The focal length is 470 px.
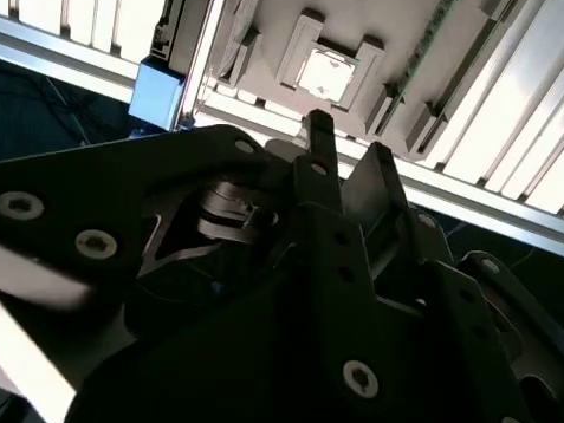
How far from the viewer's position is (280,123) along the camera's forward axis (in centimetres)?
38.3

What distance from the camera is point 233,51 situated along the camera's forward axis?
28.2cm

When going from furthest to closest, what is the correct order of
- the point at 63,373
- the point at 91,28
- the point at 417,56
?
the point at 91,28 → the point at 417,56 → the point at 63,373

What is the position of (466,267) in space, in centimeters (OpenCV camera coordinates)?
(4.8, 1.5, 12.1)

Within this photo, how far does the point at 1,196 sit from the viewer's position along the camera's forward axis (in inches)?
2.93

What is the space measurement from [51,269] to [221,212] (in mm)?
52

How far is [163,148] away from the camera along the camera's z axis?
10.1 centimetres

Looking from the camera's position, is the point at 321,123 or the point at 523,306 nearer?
the point at 523,306

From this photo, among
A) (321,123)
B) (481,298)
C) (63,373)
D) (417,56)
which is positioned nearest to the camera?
(63,373)

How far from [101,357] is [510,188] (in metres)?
0.39

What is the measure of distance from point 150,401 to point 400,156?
0.35 metres

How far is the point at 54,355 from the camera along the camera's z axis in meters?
0.07

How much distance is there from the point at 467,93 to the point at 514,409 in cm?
31.9

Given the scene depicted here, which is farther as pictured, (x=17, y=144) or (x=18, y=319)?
(x=17, y=144)

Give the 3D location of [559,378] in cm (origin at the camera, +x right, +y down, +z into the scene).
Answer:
(5.9, 3.6, 9.8)

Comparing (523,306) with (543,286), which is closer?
(523,306)

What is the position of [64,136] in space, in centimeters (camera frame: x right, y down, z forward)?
(-62.3, -21.7, 136.5)

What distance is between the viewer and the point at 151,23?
0.35m

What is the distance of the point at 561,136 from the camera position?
0.36 metres

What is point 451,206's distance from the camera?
0.41 meters

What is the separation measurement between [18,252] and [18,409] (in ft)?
3.95

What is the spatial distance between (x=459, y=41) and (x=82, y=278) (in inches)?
12.63

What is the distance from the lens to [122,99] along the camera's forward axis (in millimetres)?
387
